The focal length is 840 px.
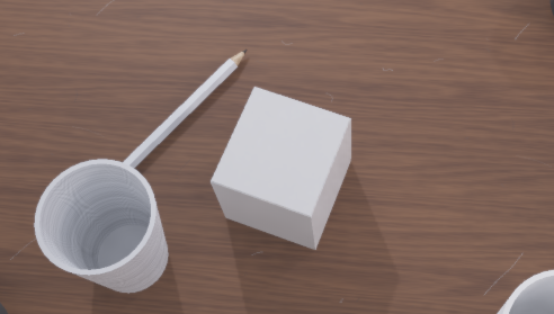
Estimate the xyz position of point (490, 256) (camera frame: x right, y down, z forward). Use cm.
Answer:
(14.8, 6.9, 57.6)

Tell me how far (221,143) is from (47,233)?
0.153m

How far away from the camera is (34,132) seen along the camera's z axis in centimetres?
64.1

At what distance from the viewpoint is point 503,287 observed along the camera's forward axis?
566mm

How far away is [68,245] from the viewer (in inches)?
21.57

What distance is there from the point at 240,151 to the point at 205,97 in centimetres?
10.7

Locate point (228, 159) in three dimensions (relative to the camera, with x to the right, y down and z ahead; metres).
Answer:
(-0.031, 0.001, 0.539)

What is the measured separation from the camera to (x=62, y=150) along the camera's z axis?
0.633 m

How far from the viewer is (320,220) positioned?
1.843ft

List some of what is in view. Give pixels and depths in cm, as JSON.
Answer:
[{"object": "cup", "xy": [103, 225], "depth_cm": 58.8}, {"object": "pencil", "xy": [184, 110], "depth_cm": 62.7}]

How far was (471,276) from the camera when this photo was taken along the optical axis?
571 millimetres

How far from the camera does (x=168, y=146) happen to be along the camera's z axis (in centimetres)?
62.7

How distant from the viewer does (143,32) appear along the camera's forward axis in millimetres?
667
